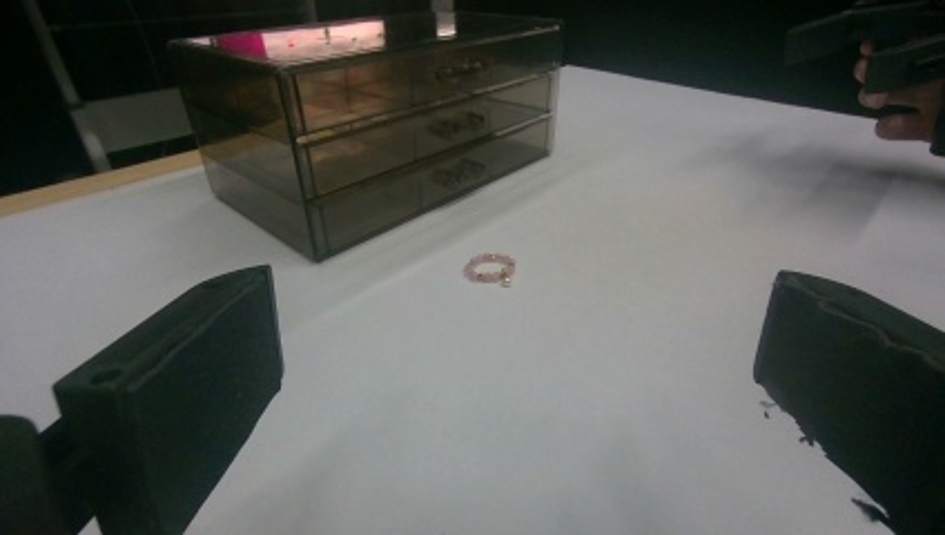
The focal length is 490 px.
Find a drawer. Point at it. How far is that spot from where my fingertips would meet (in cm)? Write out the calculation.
Where the fingertips would meet: pixel (515, 276), depth ≈ 11.2 cm
Drawer: pixel (382, 148), depth ≈ 28.2 cm
Forward = object depth - fingertip depth = 28.2 - 11.2 = 17.0 cm
Right of the fingertips ≈ -6.2 cm
Down from the fingertips ≈ -7.2 cm
Total distance = √(forward² + right² + down²) = √(17.0² + (-6.2)² + (-7.2)²) = 19.5 cm
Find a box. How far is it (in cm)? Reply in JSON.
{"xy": [362, 117], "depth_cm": 26.4}
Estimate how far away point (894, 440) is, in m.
0.063
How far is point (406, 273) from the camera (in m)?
0.272
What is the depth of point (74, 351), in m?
0.217
